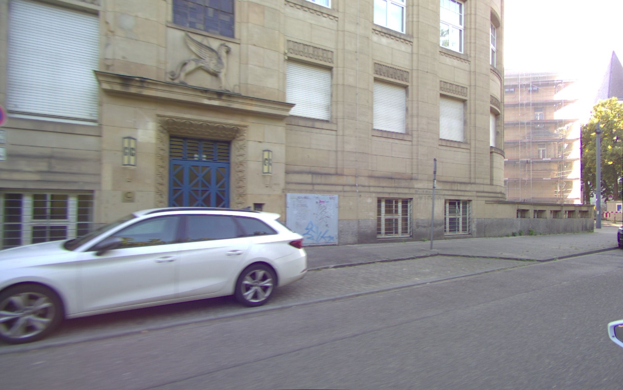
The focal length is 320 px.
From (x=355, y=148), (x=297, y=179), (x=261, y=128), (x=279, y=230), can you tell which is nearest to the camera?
(x=279, y=230)

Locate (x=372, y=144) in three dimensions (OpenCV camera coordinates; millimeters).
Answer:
(2104, -1823, 11496)

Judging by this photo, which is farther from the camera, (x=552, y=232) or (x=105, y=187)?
(x=552, y=232)

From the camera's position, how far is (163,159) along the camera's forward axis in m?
8.41

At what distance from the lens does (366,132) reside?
1122 centimetres

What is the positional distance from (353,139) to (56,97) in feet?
26.7

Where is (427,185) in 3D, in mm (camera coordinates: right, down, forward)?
(4432, -437, 12464)

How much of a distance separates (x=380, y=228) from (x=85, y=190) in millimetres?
8837

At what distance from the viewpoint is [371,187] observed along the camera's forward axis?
11.1 m

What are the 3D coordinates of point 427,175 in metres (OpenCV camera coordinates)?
(4.46, -0.81, 12.54)

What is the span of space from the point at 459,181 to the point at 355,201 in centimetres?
543

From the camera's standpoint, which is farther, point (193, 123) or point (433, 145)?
point (433, 145)

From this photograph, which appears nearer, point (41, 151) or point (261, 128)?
point (41, 151)

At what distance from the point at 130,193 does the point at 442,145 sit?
1126 cm

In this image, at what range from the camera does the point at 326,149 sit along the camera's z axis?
1059 cm

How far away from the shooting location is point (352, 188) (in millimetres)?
10790

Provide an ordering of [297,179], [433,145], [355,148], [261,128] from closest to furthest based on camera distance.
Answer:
1. [261,128]
2. [297,179]
3. [355,148]
4. [433,145]

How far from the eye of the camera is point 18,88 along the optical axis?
7.14m

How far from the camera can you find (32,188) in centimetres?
705

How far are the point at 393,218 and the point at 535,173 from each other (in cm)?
3193

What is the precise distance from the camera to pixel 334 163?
10.7 metres

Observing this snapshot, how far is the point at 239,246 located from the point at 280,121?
5.58 m

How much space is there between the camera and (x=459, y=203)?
44.5 ft
